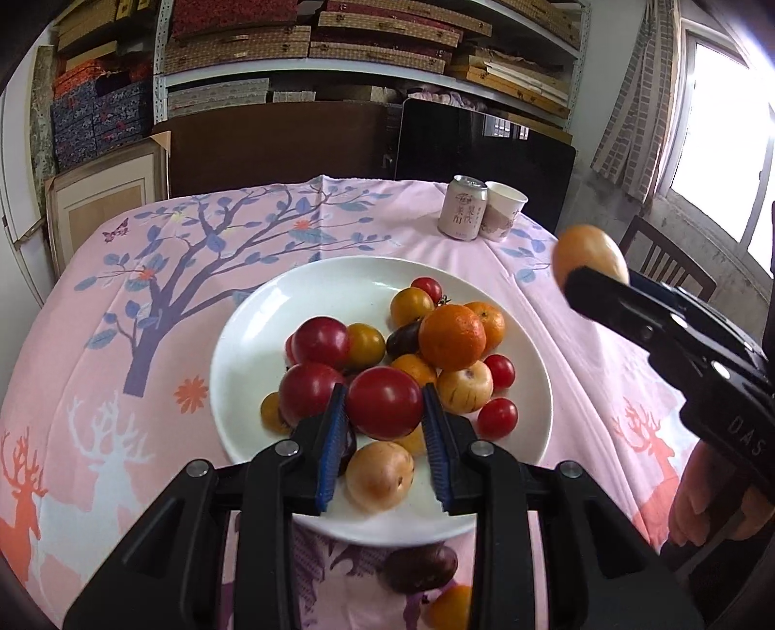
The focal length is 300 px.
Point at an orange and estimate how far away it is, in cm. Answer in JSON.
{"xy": [453, 338], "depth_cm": 18.6}
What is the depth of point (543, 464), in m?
0.194
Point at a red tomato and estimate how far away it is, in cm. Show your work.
Position in the image: (383, 405)
Edges: (345, 403), (422, 403)
Size in the image = 422 - 345 = 77 px
True size ≈ 2.9 cm
Distance from the camera = focal length · true size / size in the image = 300 · 2.9 / 77 = 11.3 cm
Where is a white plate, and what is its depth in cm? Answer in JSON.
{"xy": [351, 290], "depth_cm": 28.8}
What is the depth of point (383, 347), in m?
0.220
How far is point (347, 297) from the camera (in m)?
0.283
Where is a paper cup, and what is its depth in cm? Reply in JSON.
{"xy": [507, 202], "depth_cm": 40.1}
